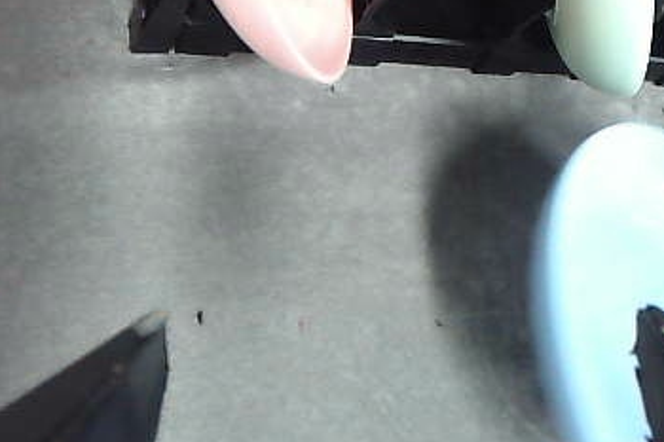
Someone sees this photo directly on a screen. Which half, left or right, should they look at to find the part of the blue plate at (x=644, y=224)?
Right.

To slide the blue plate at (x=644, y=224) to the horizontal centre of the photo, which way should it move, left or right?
Left.

